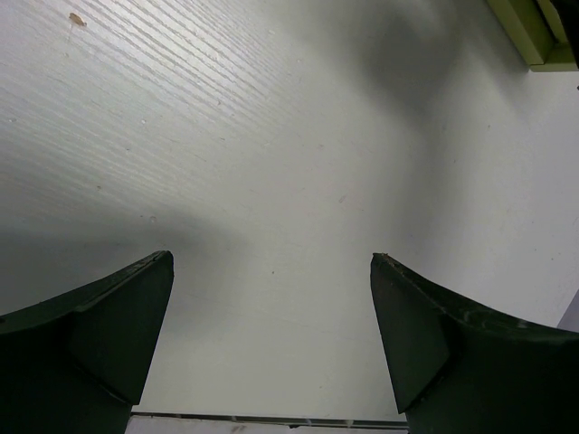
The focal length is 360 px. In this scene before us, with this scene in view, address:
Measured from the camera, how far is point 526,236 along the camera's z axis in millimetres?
471

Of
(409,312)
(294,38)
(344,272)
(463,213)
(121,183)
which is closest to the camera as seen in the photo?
(409,312)

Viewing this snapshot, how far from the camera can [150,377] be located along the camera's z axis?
0.801 feet

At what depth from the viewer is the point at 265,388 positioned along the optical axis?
30.6 cm

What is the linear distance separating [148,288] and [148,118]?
0.107 metres

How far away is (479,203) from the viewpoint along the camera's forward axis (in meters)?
0.384

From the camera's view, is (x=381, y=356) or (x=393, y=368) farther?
(x=381, y=356)

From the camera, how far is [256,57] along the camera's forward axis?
0.210 m

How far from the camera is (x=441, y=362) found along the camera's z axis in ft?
0.267

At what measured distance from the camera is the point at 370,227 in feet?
1.010

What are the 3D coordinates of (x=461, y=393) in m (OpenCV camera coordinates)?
(0.037, 0.036, 0.072)

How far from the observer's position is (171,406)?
261 millimetres

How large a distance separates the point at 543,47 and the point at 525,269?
31.3 cm

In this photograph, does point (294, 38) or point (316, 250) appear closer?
point (294, 38)

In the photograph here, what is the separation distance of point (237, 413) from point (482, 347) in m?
0.283

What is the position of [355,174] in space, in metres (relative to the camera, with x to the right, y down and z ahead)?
(0.057, -0.036, 0.279)

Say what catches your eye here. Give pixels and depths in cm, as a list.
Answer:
- chest (534,32): 30.5 cm

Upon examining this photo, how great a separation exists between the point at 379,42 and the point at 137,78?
16.8cm
